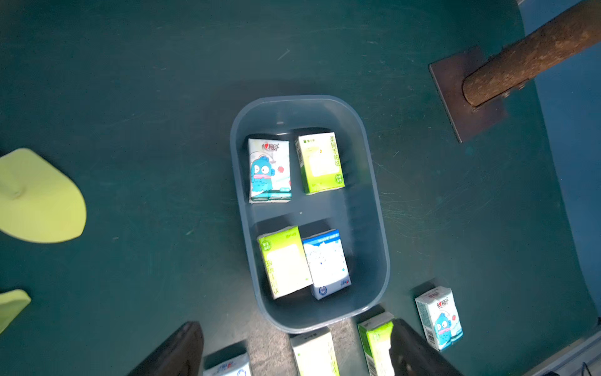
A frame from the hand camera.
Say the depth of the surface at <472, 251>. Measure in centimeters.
It's roughly 37.2 cm from the lens.
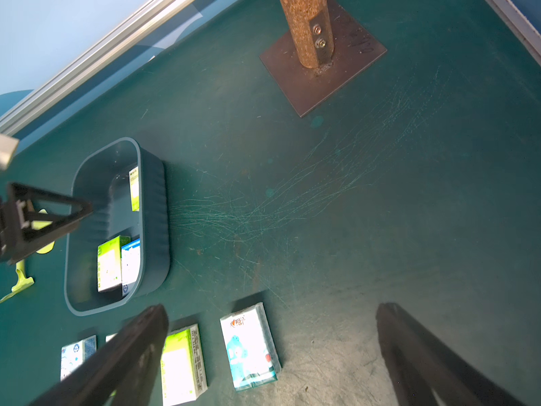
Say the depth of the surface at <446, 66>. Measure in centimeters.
It's roughly 28.5 cm from the lens.
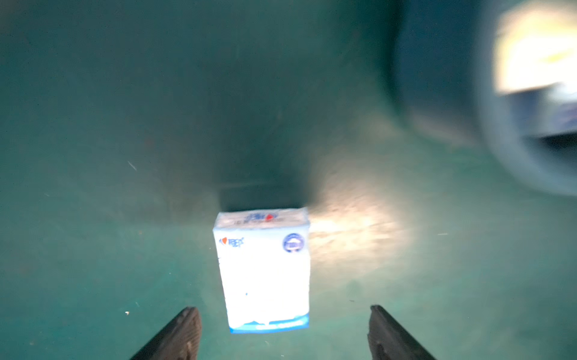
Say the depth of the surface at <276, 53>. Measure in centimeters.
It's roughly 10.2 cm from the lens.
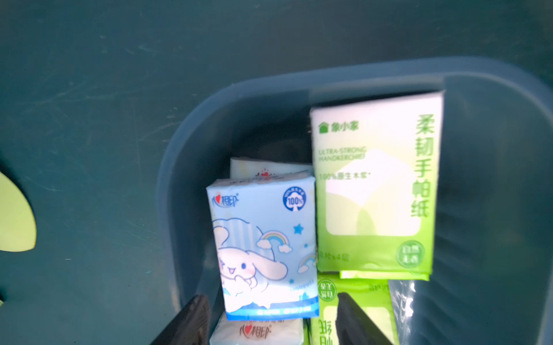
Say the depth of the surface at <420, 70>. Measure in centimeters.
It's roughly 7.3 cm from the lens.
